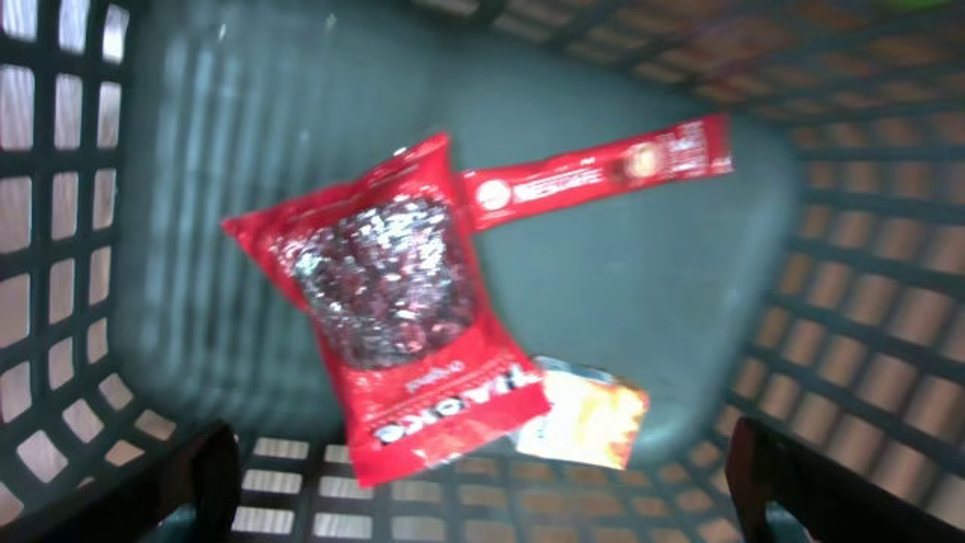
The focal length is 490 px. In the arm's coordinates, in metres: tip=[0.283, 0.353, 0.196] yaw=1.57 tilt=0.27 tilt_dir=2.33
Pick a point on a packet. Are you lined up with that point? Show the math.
Packet: pixel (359, 248)
Going straight down, the gripper lands at: (421, 262)
Gap right in the image ~ -0.028 m
Gap up in the image ~ 0.008 m
Image right, in the arm's axes = (cos(yaw), sin(yaw)) = (cos(1.57), sin(1.57)) = (0.001, 1.000)
Image up, in the arm's axes = (-sin(yaw), cos(yaw)) = (-1.000, 0.001)
Move = gap right * image right + gap up * image up = -0.028 * (0.001, 1.000) + 0.008 * (-1.000, 0.001) = (-0.008, -0.028) m
New position = tip + move = (0.283, 0.353) + (-0.008, -0.028) = (0.275, 0.325) m
Length of the move = sqrt((-0.008)**2 + (-0.028)**2) = 0.029 m
Lined up (within 0.02 m)? 0.029 >= 0.02, so no
